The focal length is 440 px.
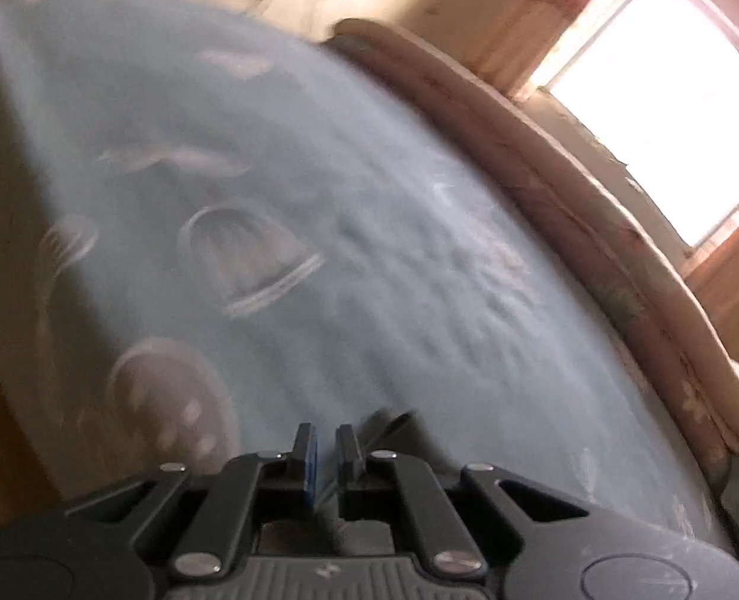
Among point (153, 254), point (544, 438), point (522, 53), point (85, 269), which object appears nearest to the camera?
point (85, 269)

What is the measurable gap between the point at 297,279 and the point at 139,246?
0.10 m

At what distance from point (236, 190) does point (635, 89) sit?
2770mm

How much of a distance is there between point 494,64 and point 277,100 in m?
2.28

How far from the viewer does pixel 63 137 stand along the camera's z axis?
218 millimetres

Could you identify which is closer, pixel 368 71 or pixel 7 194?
pixel 7 194

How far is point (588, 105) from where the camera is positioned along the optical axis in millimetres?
2268

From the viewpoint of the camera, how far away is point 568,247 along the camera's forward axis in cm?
98.3

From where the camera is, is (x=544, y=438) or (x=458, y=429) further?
(x=544, y=438)

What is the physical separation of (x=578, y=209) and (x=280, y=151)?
2.788 ft

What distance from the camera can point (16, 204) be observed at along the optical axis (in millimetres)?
183

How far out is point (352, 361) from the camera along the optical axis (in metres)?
0.26

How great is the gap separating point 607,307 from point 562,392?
63.9cm

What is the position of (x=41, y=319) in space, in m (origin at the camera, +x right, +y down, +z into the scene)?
(-0.160, 0.007, 0.173)

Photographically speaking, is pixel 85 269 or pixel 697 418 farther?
pixel 697 418

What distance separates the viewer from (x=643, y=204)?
7.210 ft

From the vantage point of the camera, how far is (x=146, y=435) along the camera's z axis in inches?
6.15

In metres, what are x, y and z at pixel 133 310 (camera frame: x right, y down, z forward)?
(-0.109, 0.003, 0.183)

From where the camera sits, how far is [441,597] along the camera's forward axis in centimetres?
5.1

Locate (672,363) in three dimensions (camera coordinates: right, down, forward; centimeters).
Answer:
(77.2, 14.3, 91.3)

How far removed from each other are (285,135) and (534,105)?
2.45 m

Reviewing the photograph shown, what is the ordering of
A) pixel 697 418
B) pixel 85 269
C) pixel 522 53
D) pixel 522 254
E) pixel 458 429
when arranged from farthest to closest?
pixel 522 53
pixel 697 418
pixel 522 254
pixel 458 429
pixel 85 269

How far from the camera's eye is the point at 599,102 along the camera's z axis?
2.23 m
